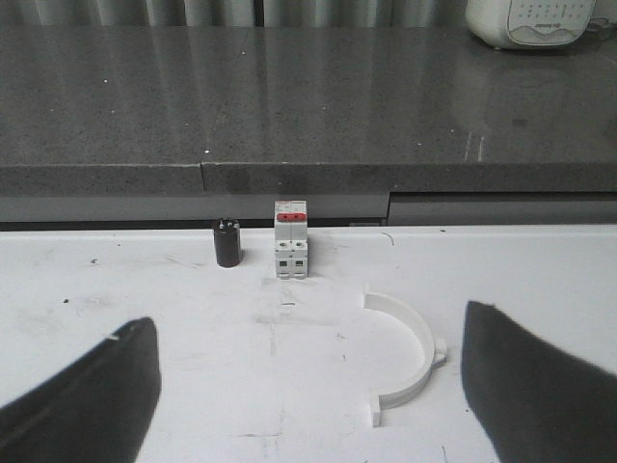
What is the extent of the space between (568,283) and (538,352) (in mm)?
506

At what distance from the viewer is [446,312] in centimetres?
49.4

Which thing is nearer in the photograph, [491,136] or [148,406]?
[148,406]

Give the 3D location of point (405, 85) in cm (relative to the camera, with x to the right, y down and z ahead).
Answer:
(16.0, -21.6, 76.2)

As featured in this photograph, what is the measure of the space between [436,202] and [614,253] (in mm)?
215

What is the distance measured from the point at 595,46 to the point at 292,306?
2.801ft

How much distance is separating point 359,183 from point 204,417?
1.002 ft

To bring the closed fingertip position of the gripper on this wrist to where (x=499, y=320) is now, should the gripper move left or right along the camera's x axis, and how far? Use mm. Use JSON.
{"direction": "right", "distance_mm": 39}

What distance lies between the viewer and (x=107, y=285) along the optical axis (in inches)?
20.45

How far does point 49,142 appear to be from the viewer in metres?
0.59

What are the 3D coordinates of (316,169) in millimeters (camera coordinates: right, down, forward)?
(13, -60, 553)

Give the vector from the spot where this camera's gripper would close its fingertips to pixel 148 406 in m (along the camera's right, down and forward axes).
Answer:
(-0.039, 0.010, -0.008)

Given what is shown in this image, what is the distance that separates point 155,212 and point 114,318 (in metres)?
0.16

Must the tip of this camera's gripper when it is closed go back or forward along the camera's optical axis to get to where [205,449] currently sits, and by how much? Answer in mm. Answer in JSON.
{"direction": "forward", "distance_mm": 257}

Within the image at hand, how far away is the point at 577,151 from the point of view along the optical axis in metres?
0.57

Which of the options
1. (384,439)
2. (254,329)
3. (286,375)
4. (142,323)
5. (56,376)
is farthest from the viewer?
(254,329)

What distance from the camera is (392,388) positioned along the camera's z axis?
0.40 meters

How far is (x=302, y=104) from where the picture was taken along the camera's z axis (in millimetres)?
692

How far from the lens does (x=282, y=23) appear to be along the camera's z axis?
1.10m

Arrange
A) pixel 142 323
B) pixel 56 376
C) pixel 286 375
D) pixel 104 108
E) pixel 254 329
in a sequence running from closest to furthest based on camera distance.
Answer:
pixel 56 376 → pixel 142 323 → pixel 286 375 → pixel 254 329 → pixel 104 108

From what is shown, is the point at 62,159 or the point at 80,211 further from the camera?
the point at 80,211

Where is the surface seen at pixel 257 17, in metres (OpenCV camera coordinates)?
(-0.109, -0.463, 1.092)

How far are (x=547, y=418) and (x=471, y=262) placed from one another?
1.634 ft

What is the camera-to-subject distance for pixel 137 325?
10.7 cm

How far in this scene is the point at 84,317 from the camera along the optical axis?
1.582 ft

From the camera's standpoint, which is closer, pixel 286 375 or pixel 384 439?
pixel 384 439

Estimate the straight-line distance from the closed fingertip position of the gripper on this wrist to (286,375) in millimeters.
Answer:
330
